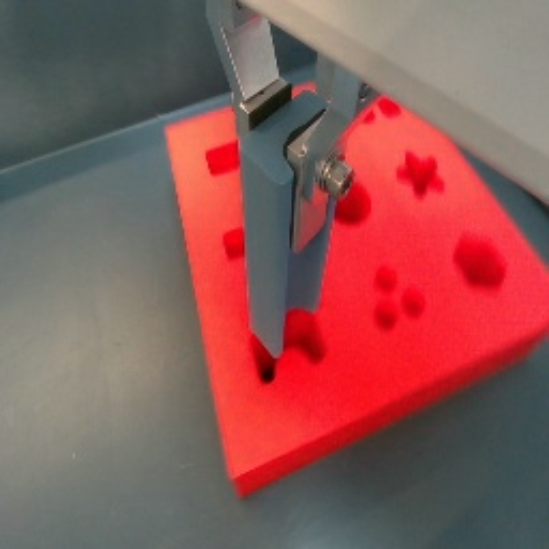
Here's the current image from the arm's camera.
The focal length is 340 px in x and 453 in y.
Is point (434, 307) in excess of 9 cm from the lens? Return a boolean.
true
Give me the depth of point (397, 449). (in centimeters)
I'd estimate 22 cm.
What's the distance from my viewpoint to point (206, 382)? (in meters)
The depth is 0.25 m.
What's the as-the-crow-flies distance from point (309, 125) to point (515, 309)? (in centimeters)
Around 17 cm.
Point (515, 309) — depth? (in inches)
Maybe 8 in.
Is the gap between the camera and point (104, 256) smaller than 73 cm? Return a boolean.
true
